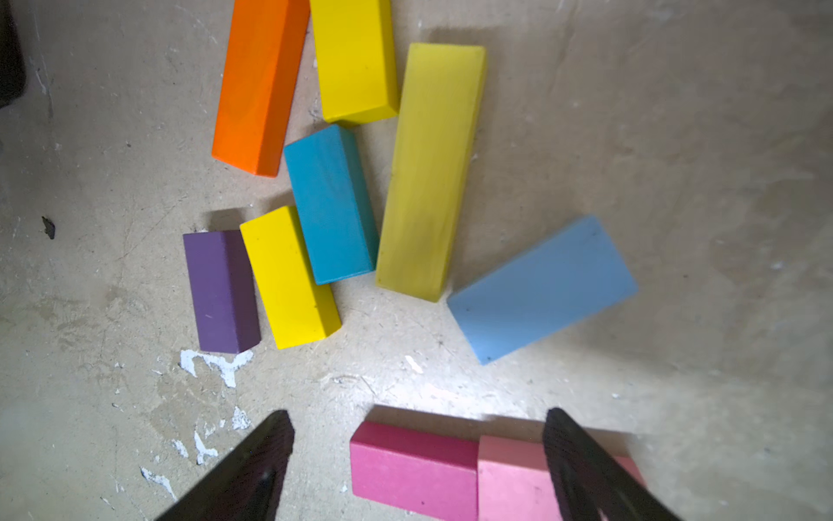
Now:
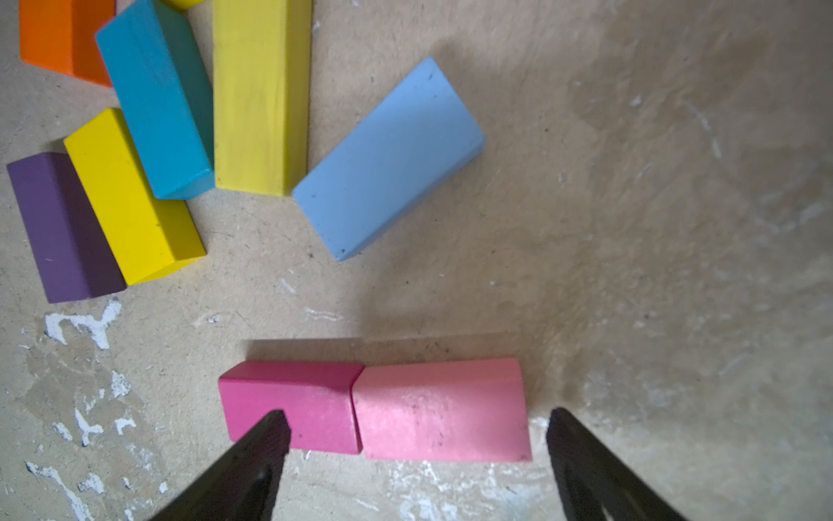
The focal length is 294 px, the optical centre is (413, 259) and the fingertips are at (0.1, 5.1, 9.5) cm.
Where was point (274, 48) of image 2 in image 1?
[448, 185]
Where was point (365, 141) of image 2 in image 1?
[524, 273]
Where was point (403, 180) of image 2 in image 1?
[556, 312]
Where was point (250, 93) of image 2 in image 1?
[419, 216]
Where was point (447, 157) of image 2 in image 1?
[602, 300]
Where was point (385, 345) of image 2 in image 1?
[502, 430]
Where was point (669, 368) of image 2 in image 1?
[786, 498]
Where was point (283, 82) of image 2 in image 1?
[452, 213]
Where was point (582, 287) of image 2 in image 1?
[705, 414]
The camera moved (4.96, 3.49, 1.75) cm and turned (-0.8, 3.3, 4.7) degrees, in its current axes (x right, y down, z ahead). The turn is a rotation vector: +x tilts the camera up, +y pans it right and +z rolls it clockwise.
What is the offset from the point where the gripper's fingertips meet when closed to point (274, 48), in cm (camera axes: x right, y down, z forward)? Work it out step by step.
In image 1: (448, 185)
Lens distortion: small
With the camera's turn undone = (448, 185) rotated by (0.8, -3.3, -4.7) degrees = (425, 179)
Disparity in x = 425 − 274 = 151 px
Pixels from centre = 425 − 413 = 12 px
Depth = (focal length × move right − pixels from centre × move ahead) ÷ disparity = (294 × 4.96 − 12 × 1.75) ÷ 151 = (1458.24 − 21) ÷ 151 = 1437.24 ÷ 151 = 9.5 cm
Right of the camera ≈ -4.5 cm
Down from the camera ≈ -6.4 cm
Offset = (right, down, depth) − fingertips = (-4.5, -6.4, 9.5) − (0.1, 5.1, 9.5) = (-4.6, -11.5, 0.0) cm
Between the fingers? no
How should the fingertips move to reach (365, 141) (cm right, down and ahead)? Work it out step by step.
In image 1: (524, 273)
Lens distortion: small
With the camera's turn undone = (524, 273) rotated by (0.8, -3.3, -4.7) degrees = (506, 260)
Disparity in x = 506 − 365 = 141 px
Pixels from centre = 506 − 413 = 93 px
Depth = (focal length × move right − pixels from centre × move ahead) ÷ disparity = (294 × 4.96 − 93 × 1.75) ÷ 141 = (1458.24 − 162.75) ÷ 141 = 1295.49 ÷ 141 = 9.2 cm
Right of the camera ≈ -1.5 cm
Down from the camera ≈ -3.5 cm
Offset = (right, down, depth) − fingertips = (-1.5, -3.5, 9.2) − (0.1, 5.1, 9.5) = (-1.6, -8.6, -0.3) cm
Between the fingers? no
